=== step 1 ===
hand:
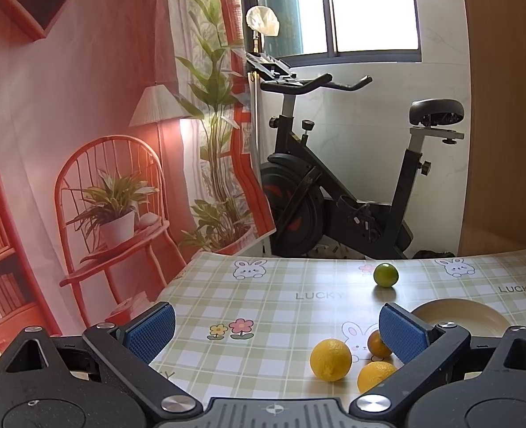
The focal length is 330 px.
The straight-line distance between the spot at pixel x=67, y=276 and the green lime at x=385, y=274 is thirty-two inches.
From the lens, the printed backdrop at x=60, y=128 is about twenty-nine inches away.
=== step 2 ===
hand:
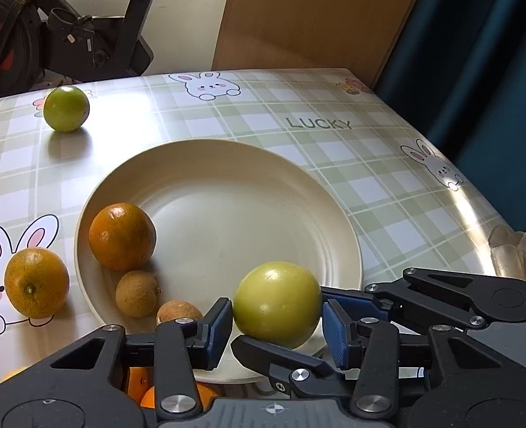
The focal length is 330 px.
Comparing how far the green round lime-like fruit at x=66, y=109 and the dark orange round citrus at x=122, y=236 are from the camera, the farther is the green round lime-like fruit.
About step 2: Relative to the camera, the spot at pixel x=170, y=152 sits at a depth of ten inches.
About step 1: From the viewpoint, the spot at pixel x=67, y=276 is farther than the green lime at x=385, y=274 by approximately nine inches.
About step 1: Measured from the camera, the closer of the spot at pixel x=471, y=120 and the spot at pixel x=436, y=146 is the spot at pixel x=471, y=120.
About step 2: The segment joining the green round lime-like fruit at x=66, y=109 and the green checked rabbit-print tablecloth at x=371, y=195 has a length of twelve inches.
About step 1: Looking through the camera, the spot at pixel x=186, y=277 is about twenty-eight inches away.
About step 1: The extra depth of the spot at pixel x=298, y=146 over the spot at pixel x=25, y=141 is twenty-eight inches.
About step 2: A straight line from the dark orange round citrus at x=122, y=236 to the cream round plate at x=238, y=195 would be four inches long.
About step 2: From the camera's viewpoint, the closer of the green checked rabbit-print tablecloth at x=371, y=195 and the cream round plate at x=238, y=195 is the cream round plate.
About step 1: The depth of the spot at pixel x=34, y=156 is twenty-seven inches.
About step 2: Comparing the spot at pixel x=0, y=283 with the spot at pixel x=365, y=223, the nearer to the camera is the spot at pixel x=0, y=283.
